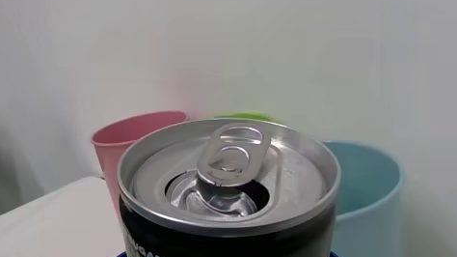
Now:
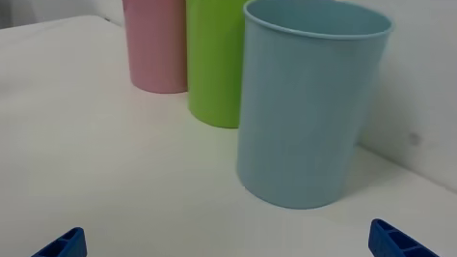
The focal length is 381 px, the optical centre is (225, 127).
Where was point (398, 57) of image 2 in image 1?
[417, 183]
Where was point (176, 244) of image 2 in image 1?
out of view
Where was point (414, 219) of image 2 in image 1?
out of view
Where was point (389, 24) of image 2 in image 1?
[397, 171]
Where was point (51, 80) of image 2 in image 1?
out of view
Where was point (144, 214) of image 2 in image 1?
out of view
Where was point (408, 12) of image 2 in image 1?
[411, 134]
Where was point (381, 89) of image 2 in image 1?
[409, 220]
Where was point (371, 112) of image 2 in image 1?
[406, 247]
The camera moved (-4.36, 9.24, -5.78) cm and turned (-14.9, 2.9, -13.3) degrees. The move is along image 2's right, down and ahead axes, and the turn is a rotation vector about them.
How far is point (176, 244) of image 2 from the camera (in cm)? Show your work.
Same point in image 1: out of view, so can't triangulate
Depth by eye ≈ 41.2 cm
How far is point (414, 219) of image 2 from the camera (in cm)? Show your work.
Same point in image 1: out of view, so can't triangulate
Depth by eye ≈ 46.8 cm
